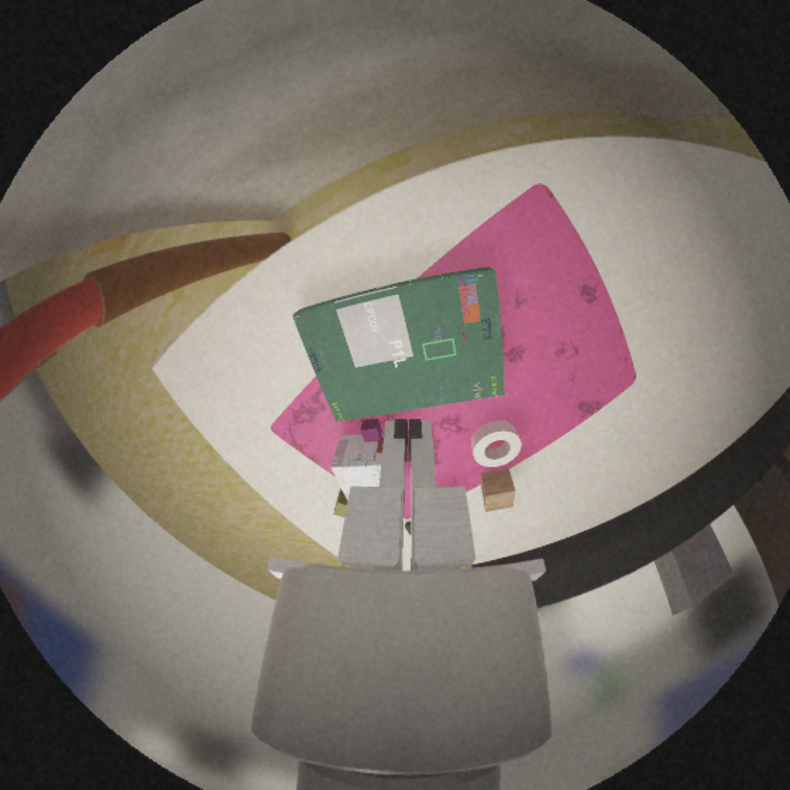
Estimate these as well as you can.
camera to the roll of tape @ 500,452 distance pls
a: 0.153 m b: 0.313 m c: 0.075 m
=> b: 0.313 m
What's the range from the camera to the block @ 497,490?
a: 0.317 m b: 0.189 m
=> a: 0.317 m
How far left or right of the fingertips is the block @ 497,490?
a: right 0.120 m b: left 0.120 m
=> a: right 0.120 m
